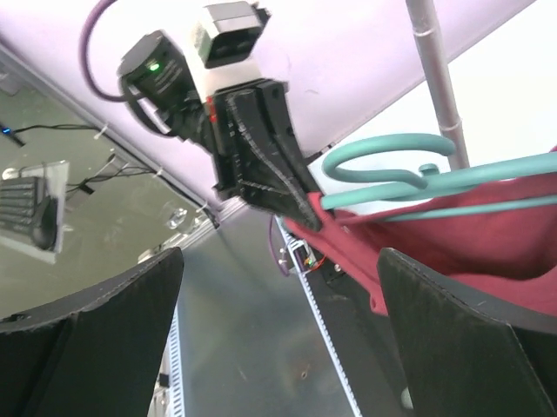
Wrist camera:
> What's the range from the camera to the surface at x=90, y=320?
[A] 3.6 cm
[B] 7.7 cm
[B]
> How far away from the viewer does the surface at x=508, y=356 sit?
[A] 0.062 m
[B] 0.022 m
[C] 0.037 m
[A]
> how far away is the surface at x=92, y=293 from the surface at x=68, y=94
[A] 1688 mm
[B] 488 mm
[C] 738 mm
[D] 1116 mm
[C]
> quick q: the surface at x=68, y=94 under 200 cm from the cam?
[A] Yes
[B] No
[A]
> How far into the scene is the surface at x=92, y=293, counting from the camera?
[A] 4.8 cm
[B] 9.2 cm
[B]
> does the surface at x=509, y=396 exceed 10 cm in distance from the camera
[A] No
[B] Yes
[A]
